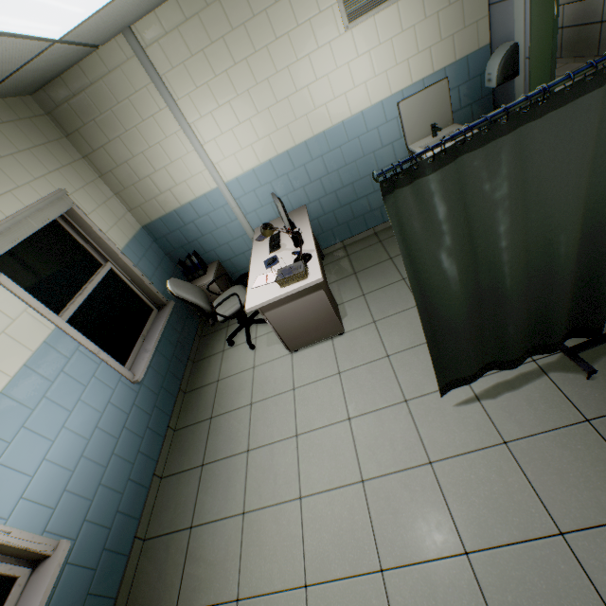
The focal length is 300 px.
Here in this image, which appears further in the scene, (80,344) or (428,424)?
(80,344)

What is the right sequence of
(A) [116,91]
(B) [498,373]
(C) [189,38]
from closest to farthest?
(B) [498,373], (C) [189,38], (A) [116,91]

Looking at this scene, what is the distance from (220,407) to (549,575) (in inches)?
112

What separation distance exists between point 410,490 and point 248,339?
7.83 feet

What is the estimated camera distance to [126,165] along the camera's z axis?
3.81 metres

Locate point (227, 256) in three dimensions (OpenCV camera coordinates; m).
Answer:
(-1.16, -0.72, 4.68)

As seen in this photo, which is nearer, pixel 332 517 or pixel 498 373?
pixel 332 517

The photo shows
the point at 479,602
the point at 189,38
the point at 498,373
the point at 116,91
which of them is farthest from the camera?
the point at 116,91

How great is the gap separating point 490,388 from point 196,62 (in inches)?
167

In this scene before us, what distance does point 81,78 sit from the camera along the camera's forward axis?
3.27 m

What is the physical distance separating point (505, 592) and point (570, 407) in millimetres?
1165

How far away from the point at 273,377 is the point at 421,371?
1555 mm

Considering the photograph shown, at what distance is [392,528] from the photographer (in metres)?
1.94

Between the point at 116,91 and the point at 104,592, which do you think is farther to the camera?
the point at 116,91

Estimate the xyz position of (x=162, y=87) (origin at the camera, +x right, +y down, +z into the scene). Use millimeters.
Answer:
(-1545, -2367, 3330)

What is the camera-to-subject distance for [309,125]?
3697mm

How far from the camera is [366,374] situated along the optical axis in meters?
2.86

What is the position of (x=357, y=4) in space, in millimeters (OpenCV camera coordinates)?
(552, -3029, 3072)

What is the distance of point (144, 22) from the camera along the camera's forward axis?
9.98 feet

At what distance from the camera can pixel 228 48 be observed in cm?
321

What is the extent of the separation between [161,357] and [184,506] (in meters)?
1.65

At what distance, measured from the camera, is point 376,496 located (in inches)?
82.9

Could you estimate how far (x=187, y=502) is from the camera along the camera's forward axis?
2.70m
